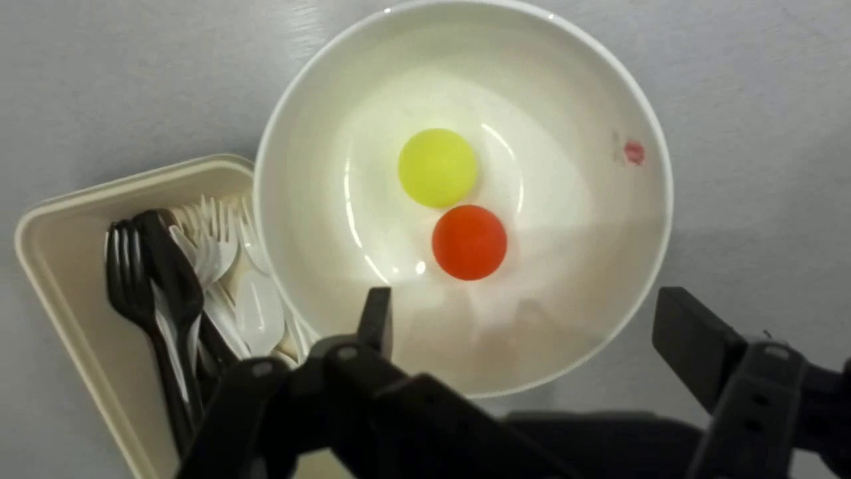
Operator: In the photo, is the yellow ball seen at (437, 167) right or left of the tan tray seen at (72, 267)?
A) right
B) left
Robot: A)
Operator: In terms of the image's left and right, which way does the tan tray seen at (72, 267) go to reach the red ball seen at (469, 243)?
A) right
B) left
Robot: A)
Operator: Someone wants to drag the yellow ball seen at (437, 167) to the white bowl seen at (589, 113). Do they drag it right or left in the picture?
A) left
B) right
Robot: B)
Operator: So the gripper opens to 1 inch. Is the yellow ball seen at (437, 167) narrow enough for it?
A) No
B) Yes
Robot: A)
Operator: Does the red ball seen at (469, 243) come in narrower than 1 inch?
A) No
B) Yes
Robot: A)
